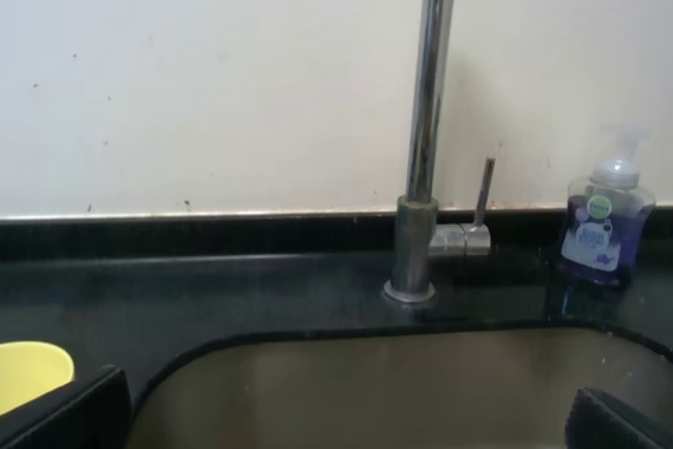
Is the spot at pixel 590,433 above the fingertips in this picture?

No

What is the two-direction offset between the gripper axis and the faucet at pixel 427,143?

Right by 6.0 cm, then down by 3.3 cm

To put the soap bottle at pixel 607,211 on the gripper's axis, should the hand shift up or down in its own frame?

Down

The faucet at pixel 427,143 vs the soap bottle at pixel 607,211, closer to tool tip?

The faucet

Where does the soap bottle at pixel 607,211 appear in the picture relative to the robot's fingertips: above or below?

Above

